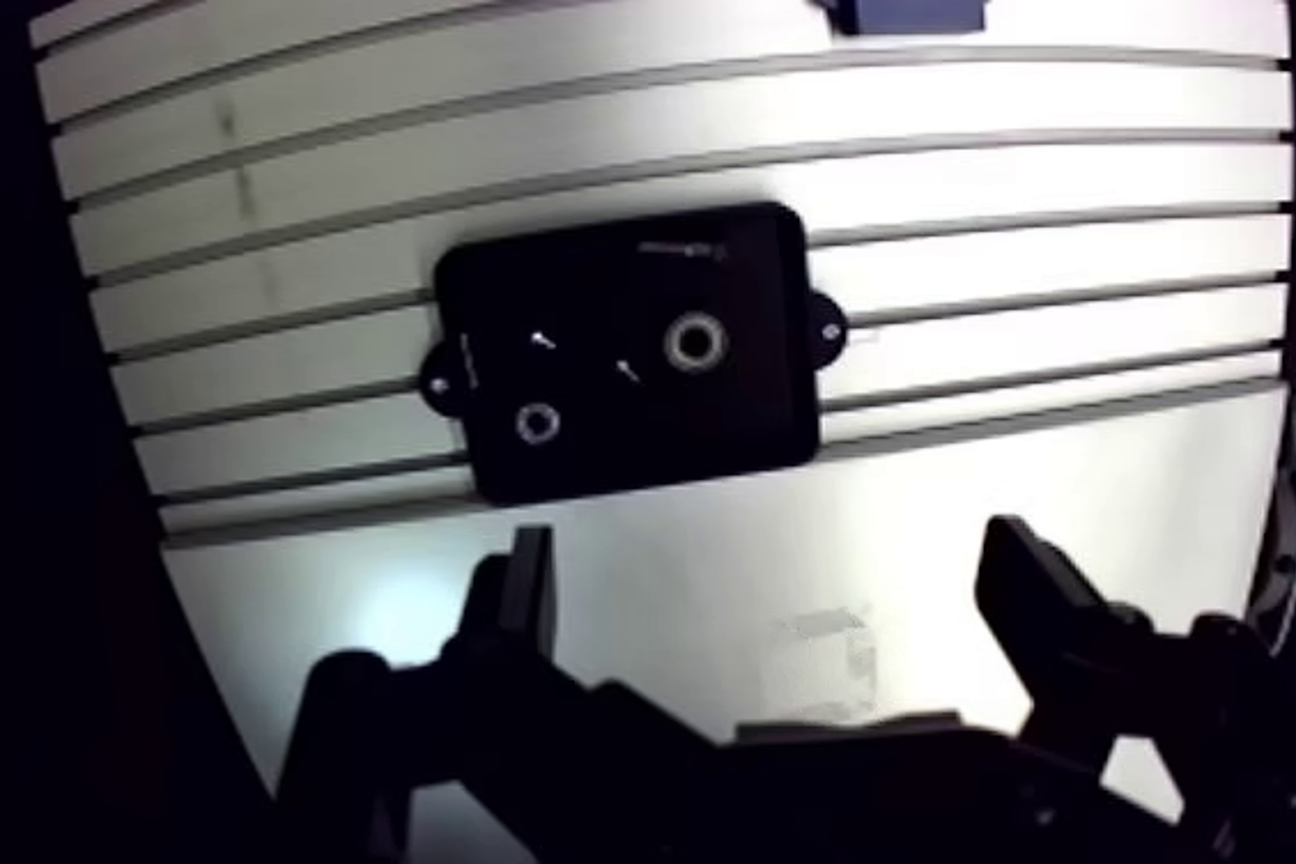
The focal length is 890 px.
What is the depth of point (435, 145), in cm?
45.0
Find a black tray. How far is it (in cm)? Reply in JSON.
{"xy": [761, 426], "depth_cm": 50.0}
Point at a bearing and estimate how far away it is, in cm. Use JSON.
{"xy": [697, 345], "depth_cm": 48.3}
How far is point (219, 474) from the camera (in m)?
0.520
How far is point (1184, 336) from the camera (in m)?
0.499
